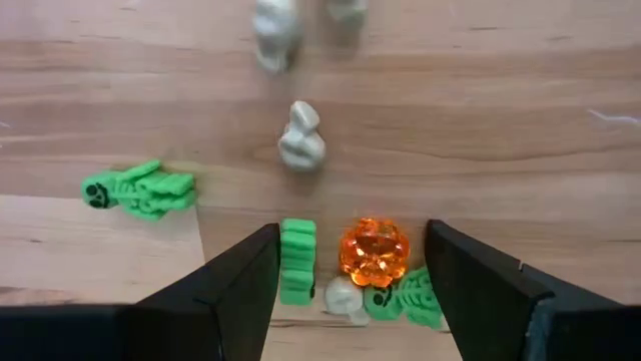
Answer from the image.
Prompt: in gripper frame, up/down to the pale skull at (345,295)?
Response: Down: 2.2 cm

